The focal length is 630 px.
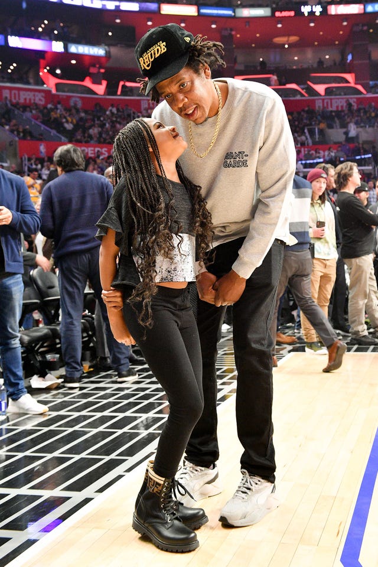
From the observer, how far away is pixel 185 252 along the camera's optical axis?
6.81 feet

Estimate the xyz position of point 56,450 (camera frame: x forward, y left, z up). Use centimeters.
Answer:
(323, 68, -86)

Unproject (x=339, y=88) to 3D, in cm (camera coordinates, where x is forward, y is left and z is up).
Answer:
(2820, -679, 879)

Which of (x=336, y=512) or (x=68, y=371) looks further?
(x=68, y=371)

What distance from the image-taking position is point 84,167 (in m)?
5.12

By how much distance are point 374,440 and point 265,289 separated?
1.25 meters

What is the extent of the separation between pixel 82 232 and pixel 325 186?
2536mm

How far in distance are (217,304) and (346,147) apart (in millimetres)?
23880

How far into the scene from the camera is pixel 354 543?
1.97 m

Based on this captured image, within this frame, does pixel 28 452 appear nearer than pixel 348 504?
No

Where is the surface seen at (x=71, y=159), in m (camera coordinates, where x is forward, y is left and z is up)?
(4.88, 0.92, 0.97)

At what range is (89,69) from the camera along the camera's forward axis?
29.1 m

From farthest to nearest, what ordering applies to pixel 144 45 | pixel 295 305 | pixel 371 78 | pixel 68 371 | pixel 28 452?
1. pixel 371 78
2. pixel 295 305
3. pixel 68 371
4. pixel 28 452
5. pixel 144 45

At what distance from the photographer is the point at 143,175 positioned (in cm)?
202

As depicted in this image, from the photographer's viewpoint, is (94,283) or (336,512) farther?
(94,283)

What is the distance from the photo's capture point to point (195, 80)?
201 centimetres

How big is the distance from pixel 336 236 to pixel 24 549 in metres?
4.94

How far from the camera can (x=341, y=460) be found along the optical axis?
2.79 meters

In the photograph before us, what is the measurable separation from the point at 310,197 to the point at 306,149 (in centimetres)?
2040

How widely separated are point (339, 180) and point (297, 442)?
3773 millimetres

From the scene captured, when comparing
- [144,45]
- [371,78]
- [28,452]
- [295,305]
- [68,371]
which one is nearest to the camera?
[144,45]

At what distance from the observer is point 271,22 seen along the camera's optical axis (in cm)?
2966

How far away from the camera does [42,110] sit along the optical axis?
2397cm
